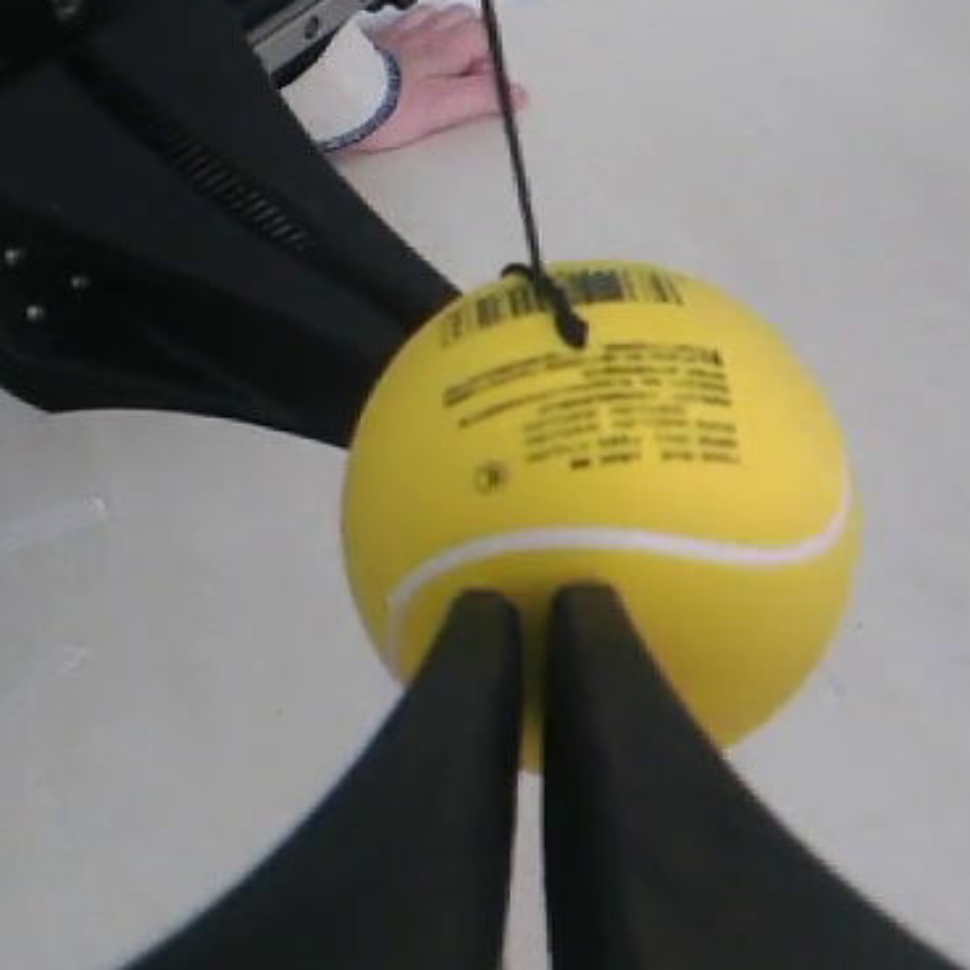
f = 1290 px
Estimate the sideways and vertical offset of the ball at <600, 469> from the gripper's line of sight. Reply in plain English.

0.2 inches to the right and 0.8 inches up in the end effector's frame.

What's the depth of the ball at <600, 469> in this frame? Tell me briefly.

Around 4.5 inches.

